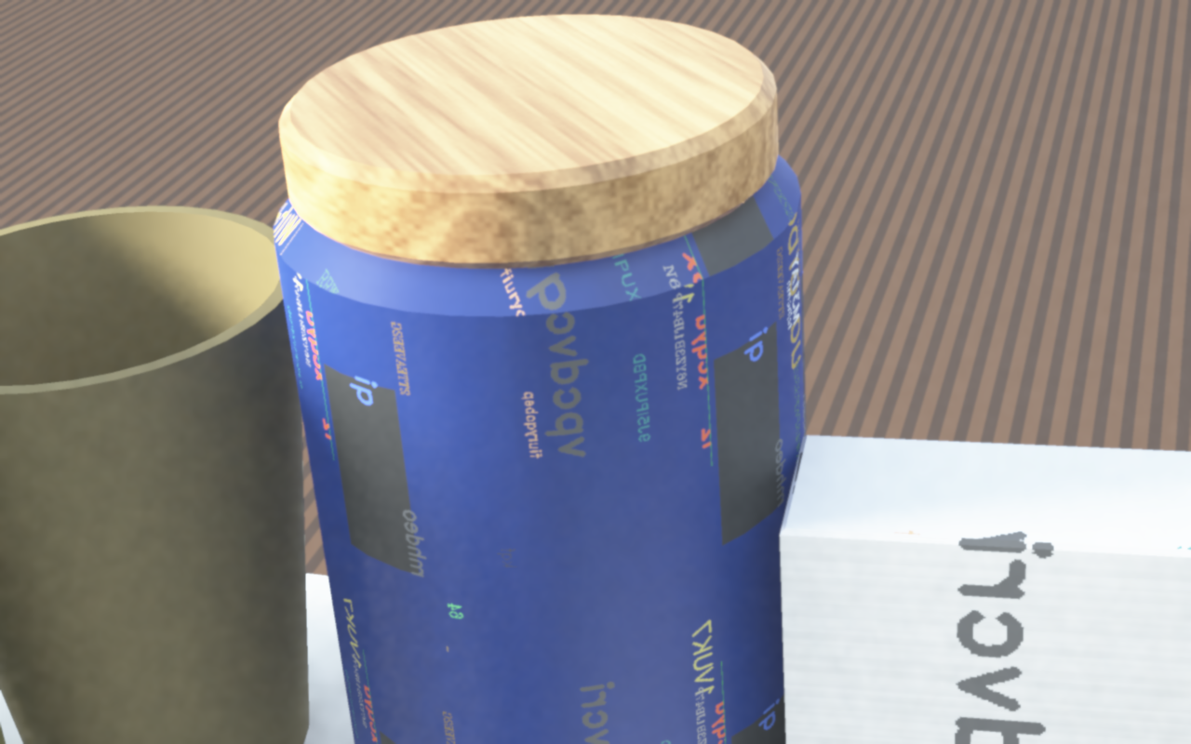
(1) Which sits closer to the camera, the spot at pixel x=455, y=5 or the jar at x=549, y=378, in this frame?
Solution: the jar at x=549, y=378
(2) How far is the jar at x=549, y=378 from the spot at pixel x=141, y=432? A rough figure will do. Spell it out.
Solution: nine centimetres
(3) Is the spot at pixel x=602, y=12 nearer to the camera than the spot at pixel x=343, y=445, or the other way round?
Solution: the spot at pixel x=343, y=445
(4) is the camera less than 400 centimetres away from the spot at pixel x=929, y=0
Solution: yes
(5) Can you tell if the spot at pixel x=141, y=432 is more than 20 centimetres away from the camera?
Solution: yes
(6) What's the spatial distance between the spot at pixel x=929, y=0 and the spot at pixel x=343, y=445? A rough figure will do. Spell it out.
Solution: two hundred seventy-six centimetres
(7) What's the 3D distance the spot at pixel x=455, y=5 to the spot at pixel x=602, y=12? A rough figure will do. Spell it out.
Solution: twenty-six centimetres
